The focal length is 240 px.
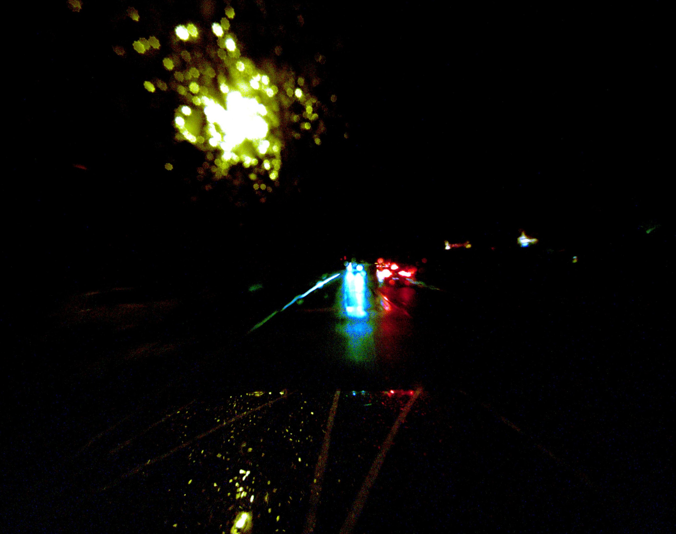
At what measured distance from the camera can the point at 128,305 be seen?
607 centimetres

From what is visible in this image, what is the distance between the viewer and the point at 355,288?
15506mm

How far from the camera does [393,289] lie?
14541 mm

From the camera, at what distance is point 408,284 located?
16424 mm

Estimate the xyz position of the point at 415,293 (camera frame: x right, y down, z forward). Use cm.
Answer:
(404, 129, 1266)

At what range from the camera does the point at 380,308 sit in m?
8.75

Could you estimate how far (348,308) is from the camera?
9254 millimetres

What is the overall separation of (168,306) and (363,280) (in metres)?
17.2

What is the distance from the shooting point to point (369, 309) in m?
8.82

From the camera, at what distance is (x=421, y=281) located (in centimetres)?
1855

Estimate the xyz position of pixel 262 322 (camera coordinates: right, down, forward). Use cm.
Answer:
(-222, 153, 683)

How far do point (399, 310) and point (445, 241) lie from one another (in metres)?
40.4

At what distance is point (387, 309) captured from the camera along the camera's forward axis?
8.59 meters

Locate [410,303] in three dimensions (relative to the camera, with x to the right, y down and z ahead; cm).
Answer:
(292, 140, 974)
